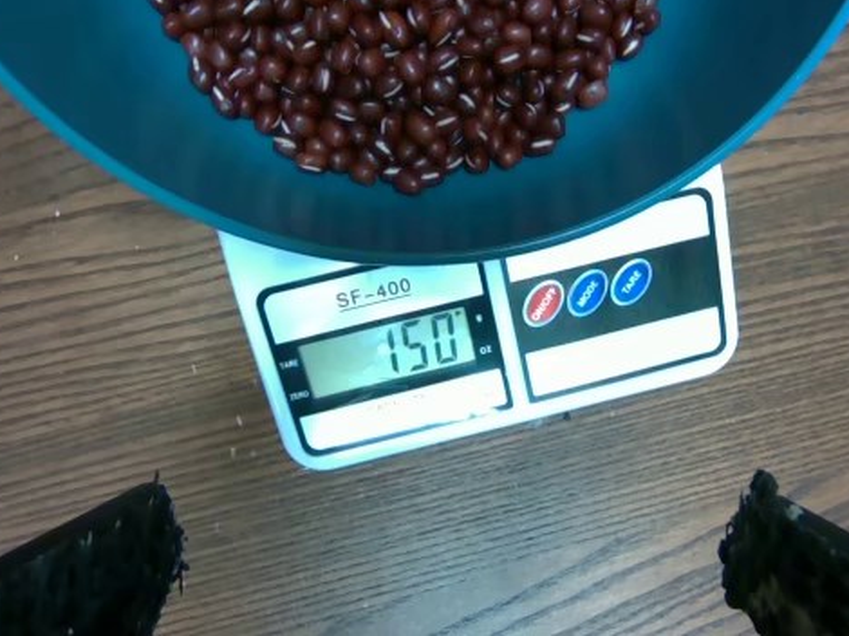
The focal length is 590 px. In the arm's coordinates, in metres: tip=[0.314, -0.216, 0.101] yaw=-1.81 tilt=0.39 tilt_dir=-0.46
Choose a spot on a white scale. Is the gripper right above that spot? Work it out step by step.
White scale: pixel (418, 356)
Going straight down, the gripper lands at: (437, 395)
Offset right in the image ≈ -0.006 m
Offset up in the image ≈ 0.012 m
Image right, in the arm's axes = (cos(yaw), sin(yaw)) = (cos(-1.81), sin(-1.81)) = (-0.237, -0.972)
Image up, in the arm's axes = (-sin(yaw), cos(yaw)) = (0.972, -0.237)
Move = offset right × image right + offset up × image up = -0.006 × (-0.237, -0.972) + 0.012 × (0.972, -0.237) = (0.013, 0.003) m
Goal = tip + move = (0.314, -0.216) + (0.013, 0.003) = (0.327, -0.213) m
Length of the move = √(0.013² + 0.003²) = 0.013 m
Lined up (within 0.02 m)? 0.013 < 0.02, so yes
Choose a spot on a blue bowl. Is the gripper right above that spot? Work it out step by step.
Blue bowl: pixel (69, 42)
Going straight down, the gripper lands at: (437, 395)
Offset right in the image ≈ -0.071 m
Offset up in the image ≈ 0.081 m
Image right, in the arm's axes = (cos(yaw), sin(yaw)) = (cos(-1.81), sin(-1.81)) = (-0.237, -0.972)
Image up, in the arm's axes = (-sin(yaw), cos(yaw)) = (0.972, -0.237)
Move = offset right × image right + offset up × image up = -0.071 × (-0.237, -0.972) + 0.081 × (0.972, -0.237) = (0.096, 0.050) m
Goal = tip + move = (0.314, -0.216) + (0.096, 0.050) = (0.410, -0.166) m
Length of the move = √(0.096² + 0.050²) = 0.108 m
Lined up (within 0.02 m)? 0.108 ≥ 0.02, so no
